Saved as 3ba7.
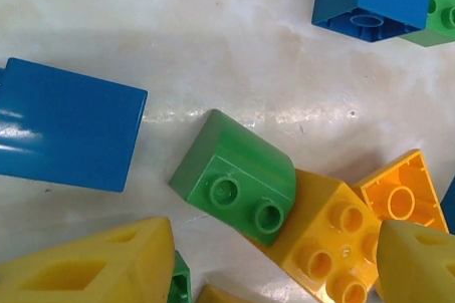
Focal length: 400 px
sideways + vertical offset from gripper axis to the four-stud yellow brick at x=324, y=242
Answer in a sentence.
15 mm to the right and 19 mm down should do it.
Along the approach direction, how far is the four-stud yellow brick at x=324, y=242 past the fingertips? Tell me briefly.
Still 17 mm.
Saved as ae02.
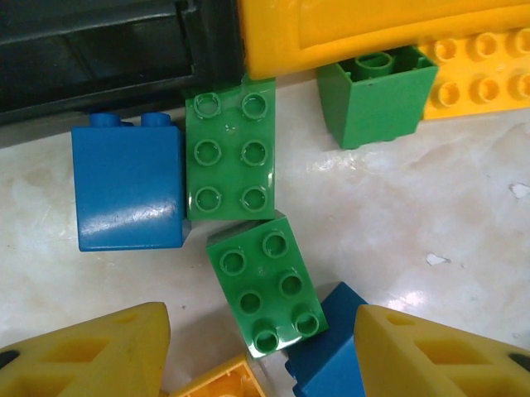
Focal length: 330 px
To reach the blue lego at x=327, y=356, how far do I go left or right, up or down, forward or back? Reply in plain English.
23 mm to the right, 29 mm down and 11 mm forward in the hand's frame.
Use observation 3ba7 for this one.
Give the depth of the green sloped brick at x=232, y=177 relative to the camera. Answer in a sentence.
The depth is 116 mm.
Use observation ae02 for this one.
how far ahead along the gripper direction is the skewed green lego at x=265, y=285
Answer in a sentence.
It's 25 mm.
